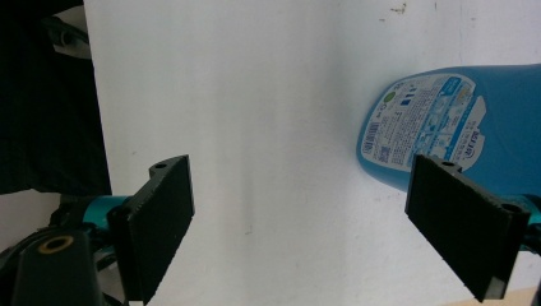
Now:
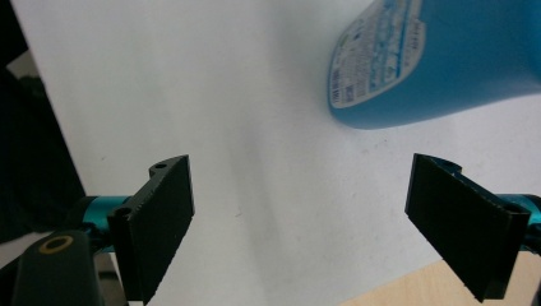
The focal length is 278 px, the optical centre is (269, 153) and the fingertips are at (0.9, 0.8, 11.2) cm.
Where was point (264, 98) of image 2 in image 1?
[299, 130]
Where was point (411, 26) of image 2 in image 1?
[469, 130]
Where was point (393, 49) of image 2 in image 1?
[444, 140]
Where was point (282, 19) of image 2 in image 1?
[334, 59]
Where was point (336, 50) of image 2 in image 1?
[378, 102]
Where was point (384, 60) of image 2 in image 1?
[431, 145]
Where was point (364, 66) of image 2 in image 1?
[407, 138]
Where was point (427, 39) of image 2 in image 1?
[482, 153]
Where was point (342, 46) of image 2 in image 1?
[386, 102]
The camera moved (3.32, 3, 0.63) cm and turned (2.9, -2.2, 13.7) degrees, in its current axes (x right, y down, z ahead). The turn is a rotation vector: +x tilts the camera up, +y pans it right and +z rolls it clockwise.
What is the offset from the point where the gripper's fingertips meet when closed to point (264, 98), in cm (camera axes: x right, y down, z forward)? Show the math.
Match in image 1: (299, 130)
Lens distortion: small
Corrected for the turn = (299, 130) rotated by (-2.9, 2.2, -13.7) degrees = (305, 136)
Parallax in x = 305 - 264 = 41 px
Pixels from centre = 305 - 269 = 36 px
Depth = (focal length × move right - pixels from centre × move ahead) / parallax = (278 × 3.32 - 36 × 0.63) / 41 = (922.96 - 22.68) / 41 = 900.28 / 41 = 22.0 cm
Right of the camera = (x - centre x) × depth / focal length = (264 - 269) × 22.0 / 278 = -0.4 cm
Down from the camera = (y - centre y) × depth / focal length = (98 - 153) × 22.0 / 278 = -4.4 cm
Offset = (right, down, depth) - fingertips = (-0.4, -4.4, 22.0) - (0.9, 0.8, 11.2) = (-1.3, -5.2, 10.8) cm
Between the fingers? no
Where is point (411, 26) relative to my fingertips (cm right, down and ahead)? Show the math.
Match in image 1: (469, 130)
Lens distortion: small
Corrected for the turn = (469, 130) rotated by (-2.9, 2.2, -13.7) degrees = (474, 95)
Parallax in y = 95 - 26 = 69 px
Pixels from centre = 95 - 153 = -58 px
Depth = (focal length × move down - pixels from centre × move ahead) / parallax = (278 × 3 - (-58) × 0.63) / 69 = (834 - (-36.54)) / 69 = 870.54 / 69 = 12.6 cm
Right of the camera ≈ 6.5 cm
Down from the camera ≈ -5.9 cm
Offset = (right, down, depth) - fingertips = (6.5, -5.9, 12.6) - (0.9, 0.8, 11.2) = (5.6, -6.7, 1.4) cm
Between the fingers? no
